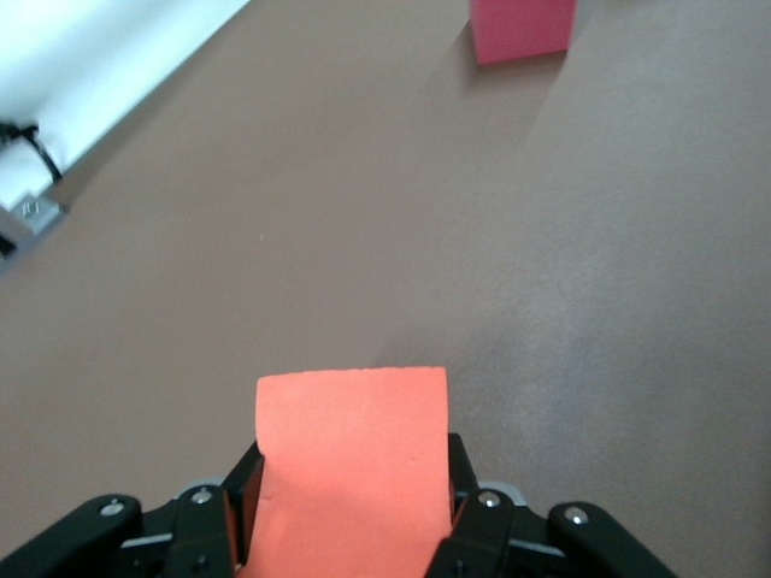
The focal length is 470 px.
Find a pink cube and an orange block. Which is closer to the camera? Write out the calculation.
Pink cube: pixel (512, 29), depth ≈ 29.8 cm
Orange block: pixel (354, 505), depth ≈ 12.3 cm
Depths: 12.3 < 29.8
Closer: orange block
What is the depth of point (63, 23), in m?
0.501
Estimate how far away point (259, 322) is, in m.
0.247
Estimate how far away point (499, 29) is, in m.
0.298
